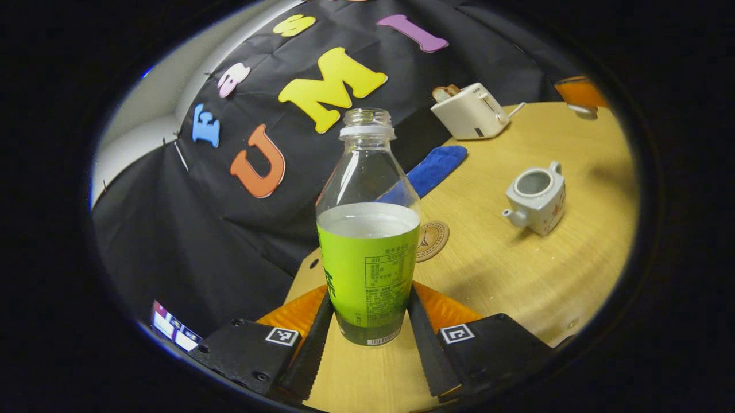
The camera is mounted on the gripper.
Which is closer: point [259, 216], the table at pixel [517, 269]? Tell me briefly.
The table at pixel [517, 269], I think.
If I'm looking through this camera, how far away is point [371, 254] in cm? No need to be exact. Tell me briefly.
9 cm, roughly.
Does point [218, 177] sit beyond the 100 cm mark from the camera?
no
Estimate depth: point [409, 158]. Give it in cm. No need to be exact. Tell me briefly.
Its depth is about 58 cm.
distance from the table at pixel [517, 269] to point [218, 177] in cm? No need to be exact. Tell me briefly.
It comes to 103 cm.
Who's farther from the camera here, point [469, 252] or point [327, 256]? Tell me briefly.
My answer is point [469, 252].
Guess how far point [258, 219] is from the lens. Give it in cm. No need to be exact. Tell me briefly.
Roughly 71 cm.
